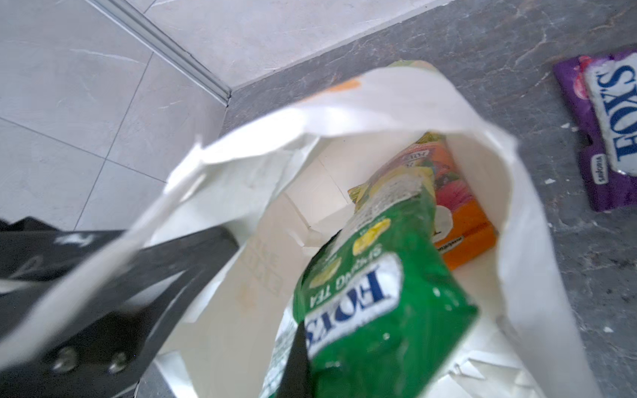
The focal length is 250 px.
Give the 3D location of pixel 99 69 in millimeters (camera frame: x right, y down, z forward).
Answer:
(-455, -252, 505)

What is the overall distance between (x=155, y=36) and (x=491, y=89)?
0.685 meters

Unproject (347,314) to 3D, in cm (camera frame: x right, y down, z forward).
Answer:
(0.8, 3.0, 7.1)

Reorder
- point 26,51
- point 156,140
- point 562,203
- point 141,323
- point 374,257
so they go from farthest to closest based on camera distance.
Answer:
1. point 156,140
2. point 26,51
3. point 562,203
4. point 141,323
5. point 374,257

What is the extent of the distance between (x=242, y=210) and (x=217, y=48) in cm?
62.1

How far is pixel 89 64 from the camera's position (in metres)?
0.493

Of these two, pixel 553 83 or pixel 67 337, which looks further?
pixel 553 83

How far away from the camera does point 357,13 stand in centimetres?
43.2

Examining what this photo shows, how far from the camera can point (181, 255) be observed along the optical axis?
0.091 m

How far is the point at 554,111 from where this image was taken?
0.247 m

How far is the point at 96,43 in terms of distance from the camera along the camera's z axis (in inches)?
19.65

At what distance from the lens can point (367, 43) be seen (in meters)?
0.422

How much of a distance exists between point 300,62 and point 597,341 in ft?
1.827

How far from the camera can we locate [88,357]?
0.298 ft

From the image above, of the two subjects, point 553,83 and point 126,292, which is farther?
point 553,83

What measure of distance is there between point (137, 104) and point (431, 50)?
0.611 metres

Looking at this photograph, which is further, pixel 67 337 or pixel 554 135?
pixel 554 135

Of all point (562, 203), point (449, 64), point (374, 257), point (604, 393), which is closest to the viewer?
point (374, 257)

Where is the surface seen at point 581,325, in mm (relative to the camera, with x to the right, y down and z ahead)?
(203, 91, 199)

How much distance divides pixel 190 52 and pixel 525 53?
67.5cm

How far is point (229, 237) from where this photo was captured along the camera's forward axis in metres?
0.104

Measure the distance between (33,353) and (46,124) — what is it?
58.7cm

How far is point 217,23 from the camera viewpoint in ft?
1.689
